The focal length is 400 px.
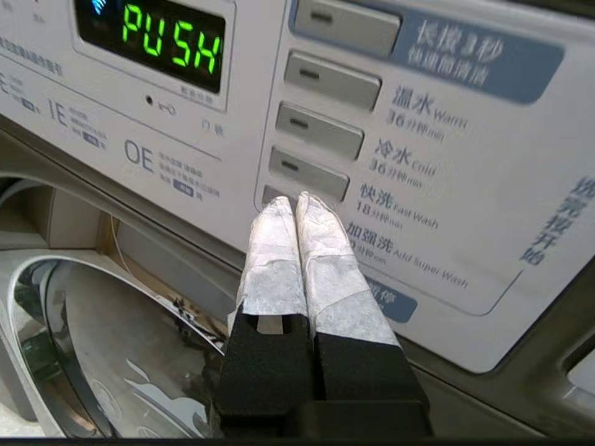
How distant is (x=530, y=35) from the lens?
9.3 cm

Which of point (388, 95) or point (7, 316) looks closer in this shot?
point (388, 95)

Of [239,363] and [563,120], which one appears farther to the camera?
[563,120]

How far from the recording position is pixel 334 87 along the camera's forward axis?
11.7cm

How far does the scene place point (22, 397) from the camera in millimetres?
815

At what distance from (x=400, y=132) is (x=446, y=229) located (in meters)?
0.03

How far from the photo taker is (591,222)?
10.8 centimetres

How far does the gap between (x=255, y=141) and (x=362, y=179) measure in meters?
0.04

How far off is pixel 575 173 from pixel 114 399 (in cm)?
45.0

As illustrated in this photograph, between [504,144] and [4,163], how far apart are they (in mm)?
286

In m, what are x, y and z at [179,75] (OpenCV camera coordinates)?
(-0.042, -0.053, 0.140)

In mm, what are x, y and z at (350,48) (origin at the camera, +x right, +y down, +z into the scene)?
(14, -48, 110)

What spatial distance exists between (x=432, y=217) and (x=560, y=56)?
1.99 inches

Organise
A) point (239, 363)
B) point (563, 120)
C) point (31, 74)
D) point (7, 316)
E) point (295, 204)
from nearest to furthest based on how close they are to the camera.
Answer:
1. point (239, 363)
2. point (563, 120)
3. point (295, 204)
4. point (31, 74)
5. point (7, 316)

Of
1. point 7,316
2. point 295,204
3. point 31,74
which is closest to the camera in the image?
point 295,204

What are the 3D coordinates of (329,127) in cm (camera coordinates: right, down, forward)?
(0.9, -2.9, 12.4)

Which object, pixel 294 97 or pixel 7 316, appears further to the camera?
pixel 7 316

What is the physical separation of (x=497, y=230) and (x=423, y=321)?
0.04 metres

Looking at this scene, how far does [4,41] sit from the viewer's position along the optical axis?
0.585 ft

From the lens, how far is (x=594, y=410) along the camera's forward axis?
0.457ft

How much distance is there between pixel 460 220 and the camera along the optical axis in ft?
0.40

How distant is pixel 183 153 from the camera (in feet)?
0.52

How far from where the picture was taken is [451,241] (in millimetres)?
126
